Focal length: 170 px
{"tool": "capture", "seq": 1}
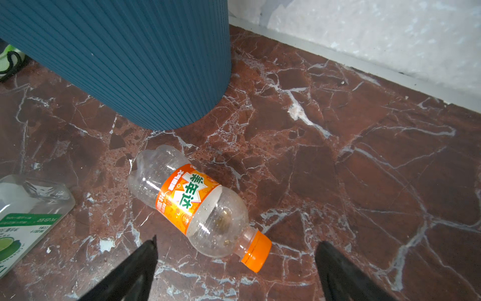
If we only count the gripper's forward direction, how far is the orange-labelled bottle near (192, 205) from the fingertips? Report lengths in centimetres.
5.5 cm.

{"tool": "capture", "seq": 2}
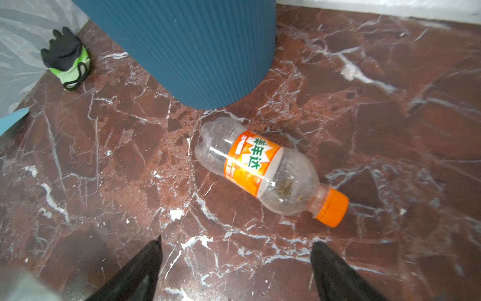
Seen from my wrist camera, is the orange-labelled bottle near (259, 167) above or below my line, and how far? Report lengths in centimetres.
Up 0.5 cm.

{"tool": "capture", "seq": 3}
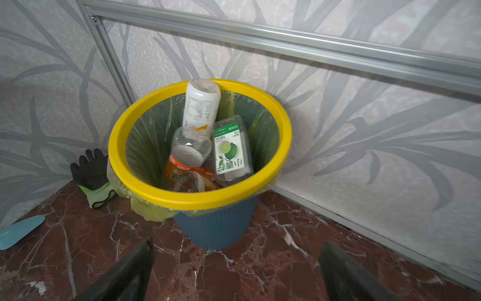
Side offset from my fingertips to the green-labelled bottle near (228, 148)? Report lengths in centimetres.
Left 0.7 cm.

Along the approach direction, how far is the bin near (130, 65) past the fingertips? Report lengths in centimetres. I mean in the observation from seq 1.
9.7 cm.

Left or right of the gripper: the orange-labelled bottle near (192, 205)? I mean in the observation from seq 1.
Left.

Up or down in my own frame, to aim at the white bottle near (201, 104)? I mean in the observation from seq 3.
Up.

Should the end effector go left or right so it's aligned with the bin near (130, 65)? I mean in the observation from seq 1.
Left.

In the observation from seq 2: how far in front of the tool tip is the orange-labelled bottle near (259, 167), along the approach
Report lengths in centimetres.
7.1 cm.

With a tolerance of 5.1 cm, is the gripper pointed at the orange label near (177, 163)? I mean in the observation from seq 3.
No.

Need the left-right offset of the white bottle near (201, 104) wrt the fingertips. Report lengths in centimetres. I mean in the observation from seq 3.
Left 5.5 cm.

